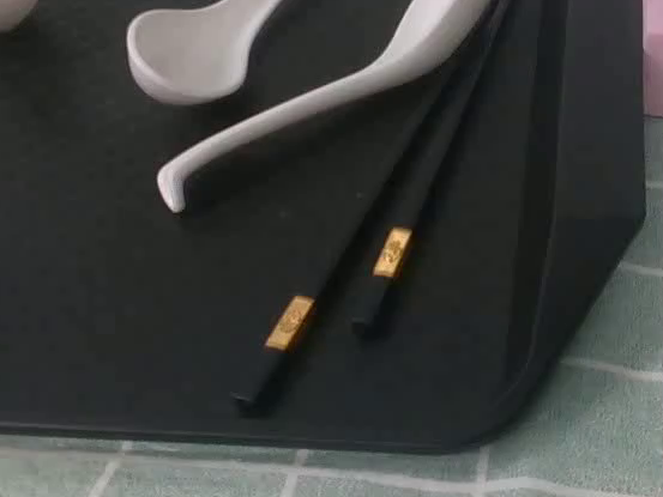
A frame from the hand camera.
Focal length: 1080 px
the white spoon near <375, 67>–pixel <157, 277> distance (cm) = 10.7
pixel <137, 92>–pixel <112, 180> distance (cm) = 5.0
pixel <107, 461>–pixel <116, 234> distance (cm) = 8.8
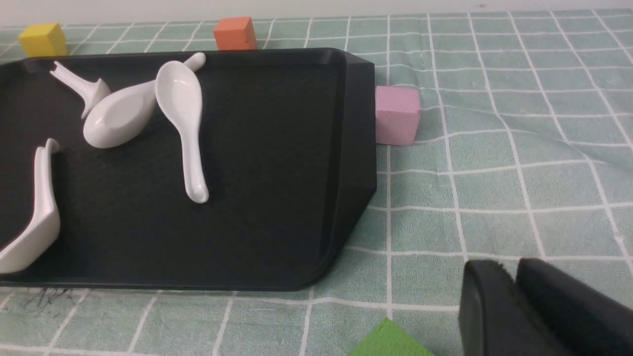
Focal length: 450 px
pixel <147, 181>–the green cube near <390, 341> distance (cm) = 23.7
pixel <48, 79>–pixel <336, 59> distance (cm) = 31.4
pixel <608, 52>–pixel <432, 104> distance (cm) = 20.7
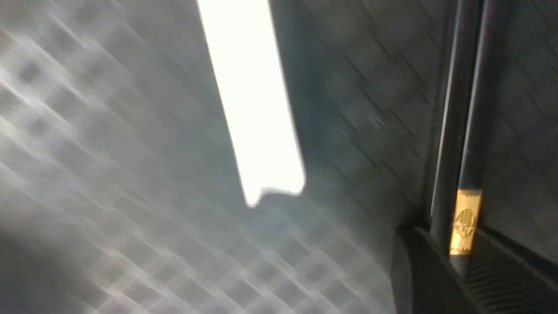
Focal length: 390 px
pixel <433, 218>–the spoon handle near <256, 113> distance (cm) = 5.8
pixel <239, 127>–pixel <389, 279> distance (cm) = 6.8
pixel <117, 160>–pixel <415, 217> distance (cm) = 8.6
